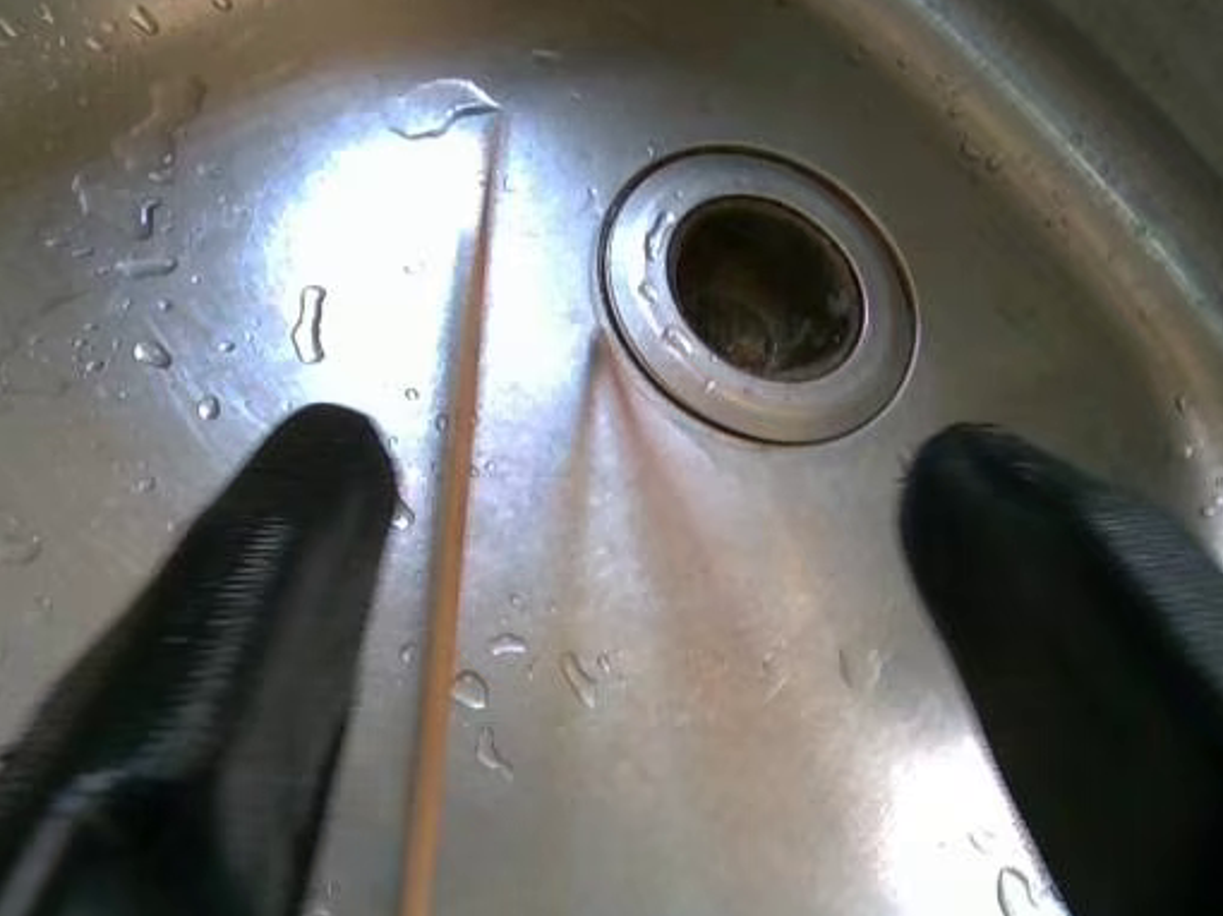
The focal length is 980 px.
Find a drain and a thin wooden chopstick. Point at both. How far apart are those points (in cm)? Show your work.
Drain: pixel (763, 284), depth ≈ 29.8 cm
Thin wooden chopstick: pixel (452, 526), depth ≈ 24.2 cm
Offset in the image plane ≈ 10.9 cm
Depth offset = 29.8 - 24.2 = 5.6 cm
Total distance = √(offset in the image plane² + depth offset²) = √(10.9² + 5.6²) = 12.3 cm
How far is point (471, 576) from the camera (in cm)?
23.9
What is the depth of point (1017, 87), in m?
0.322
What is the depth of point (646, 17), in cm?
31.6
